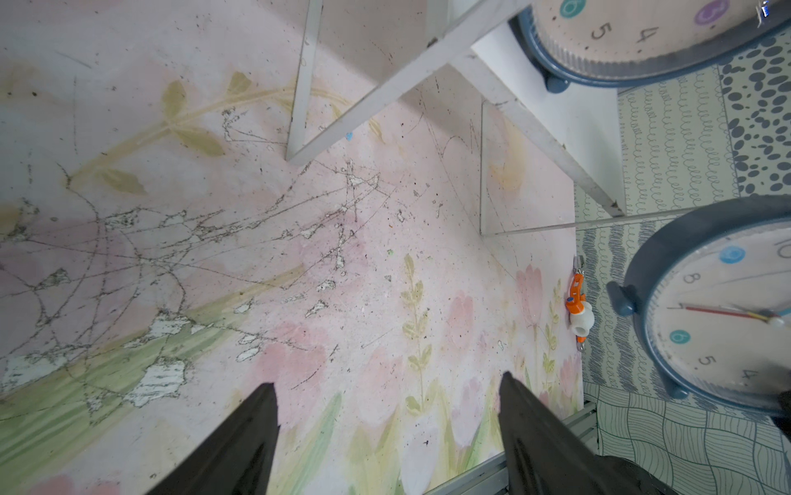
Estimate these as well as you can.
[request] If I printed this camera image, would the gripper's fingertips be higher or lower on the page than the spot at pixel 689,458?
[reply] In the camera image, the gripper's fingertips appear higher than the spot at pixel 689,458.
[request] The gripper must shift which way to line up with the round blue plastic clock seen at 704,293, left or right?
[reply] The round blue plastic clock seen at 704,293? right.
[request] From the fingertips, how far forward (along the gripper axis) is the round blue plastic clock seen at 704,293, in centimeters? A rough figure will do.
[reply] It's 8 cm.
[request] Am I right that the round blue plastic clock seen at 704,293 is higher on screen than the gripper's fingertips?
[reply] Yes.
